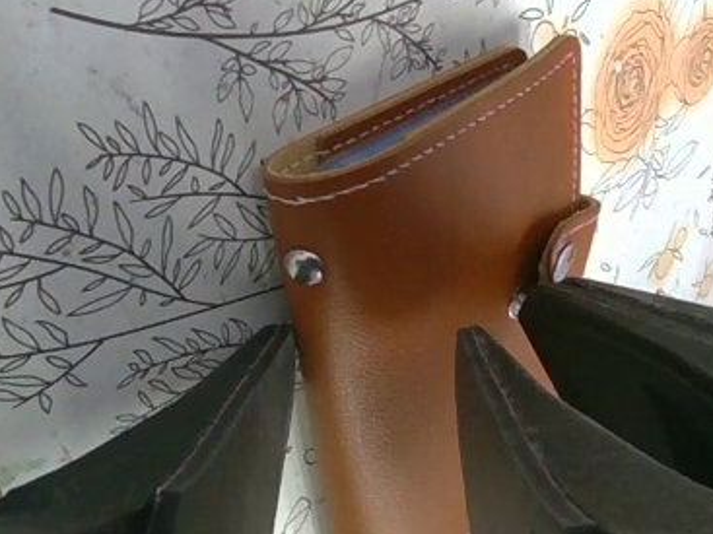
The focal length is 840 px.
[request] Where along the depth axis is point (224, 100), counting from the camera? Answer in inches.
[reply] Close to 5.0 in.
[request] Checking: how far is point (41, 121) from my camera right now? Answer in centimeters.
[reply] That's 10.7 cm.
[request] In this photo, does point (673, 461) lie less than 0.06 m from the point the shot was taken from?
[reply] Nope.
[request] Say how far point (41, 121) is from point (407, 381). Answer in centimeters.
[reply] My estimate is 8.2 cm.
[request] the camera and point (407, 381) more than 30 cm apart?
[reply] Nope.
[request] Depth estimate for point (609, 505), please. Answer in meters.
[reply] Roughly 0.072 m from the viewpoint.
